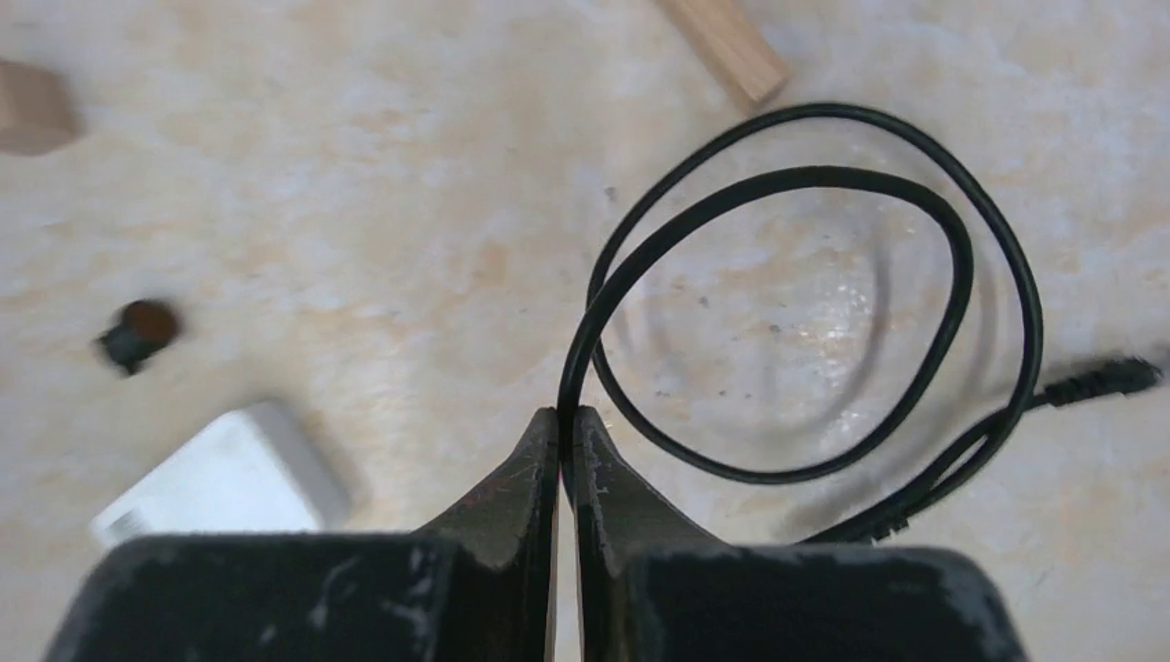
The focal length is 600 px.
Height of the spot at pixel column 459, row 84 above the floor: 0.0 cm
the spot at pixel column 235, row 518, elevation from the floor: 2.3 cm
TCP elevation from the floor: 9.8 cm
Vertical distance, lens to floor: 24.1 cm
